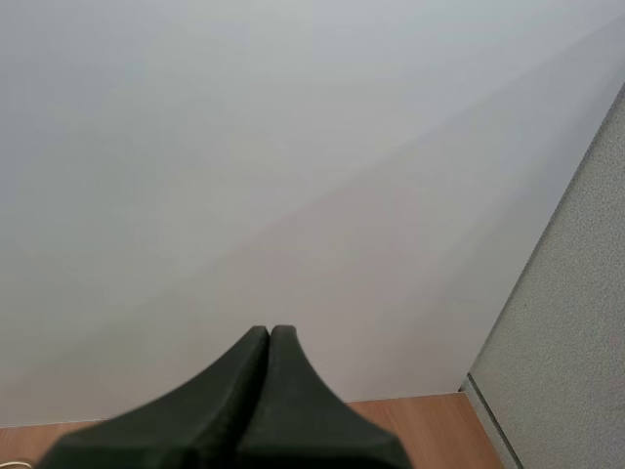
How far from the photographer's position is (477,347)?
63.2 cm

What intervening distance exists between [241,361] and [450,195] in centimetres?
41.2

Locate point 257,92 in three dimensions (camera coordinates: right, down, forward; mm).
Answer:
(-53, -134, 346)

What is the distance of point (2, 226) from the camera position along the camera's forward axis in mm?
375

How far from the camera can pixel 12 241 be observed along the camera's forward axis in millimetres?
386

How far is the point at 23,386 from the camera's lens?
51.1 cm

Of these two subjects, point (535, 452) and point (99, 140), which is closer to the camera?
point (99, 140)

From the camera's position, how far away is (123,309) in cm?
46.0

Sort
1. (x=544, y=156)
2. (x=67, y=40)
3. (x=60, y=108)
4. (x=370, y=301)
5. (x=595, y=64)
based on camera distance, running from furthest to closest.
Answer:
(x=370, y=301) > (x=544, y=156) > (x=595, y=64) > (x=60, y=108) > (x=67, y=40)

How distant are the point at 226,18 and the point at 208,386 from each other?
1.049 feet

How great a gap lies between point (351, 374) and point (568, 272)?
347 mm

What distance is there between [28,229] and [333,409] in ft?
1.422

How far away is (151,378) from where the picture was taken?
0.542 meters

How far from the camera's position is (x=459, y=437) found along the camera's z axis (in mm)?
621

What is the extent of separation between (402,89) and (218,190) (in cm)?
21.1

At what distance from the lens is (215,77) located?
333mm

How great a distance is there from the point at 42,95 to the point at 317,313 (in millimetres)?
383

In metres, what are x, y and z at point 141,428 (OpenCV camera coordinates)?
(-0.024, 0.026, 0.052)

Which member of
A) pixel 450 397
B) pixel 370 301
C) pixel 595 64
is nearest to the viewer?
pixel 595 64

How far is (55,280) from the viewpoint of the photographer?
0.421 meters

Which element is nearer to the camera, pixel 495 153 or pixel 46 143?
pixel 46 143

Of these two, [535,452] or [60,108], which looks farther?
[535,452]

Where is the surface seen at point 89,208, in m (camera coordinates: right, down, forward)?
(-0.228, -0.030, 0.380)
